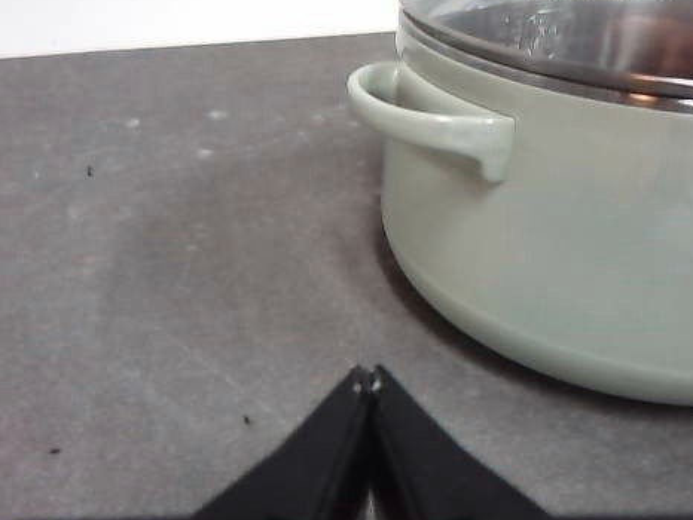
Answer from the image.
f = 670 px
Estimate the distance between the camera and pixel (x=429, y=213). Reply in plain English.
I'd say 0.277m.
Would pixel (x=495, y=266) be more than 0.1m from the camera in this shot? Reply YES or NO.
YES
Which is the more distant of pixel (x=106, y=199) and pixel (x=287, y=360)? Reply in plain English.
Pixel (x=106, y=199) lies farther out.
Give the 3D distance separating pixel (x=106, y=199) and pixel (x=423, y=271). Reply in plain English.
About 0.230m.
Who's closer to the camera, pixel (x=668, y=95) or pixel (x=48, y=311)? Reply in plain English.
Pixel (x=668, y=95), I think.
What distance separates pixel (x=423, y=271) from the camera? Reply in plain English.
That's 0.298m.
Next, the distance between pixel (x=287, y=360) and pixel (x=429, y=213). Reply in plain English.
About 0.093m apart.
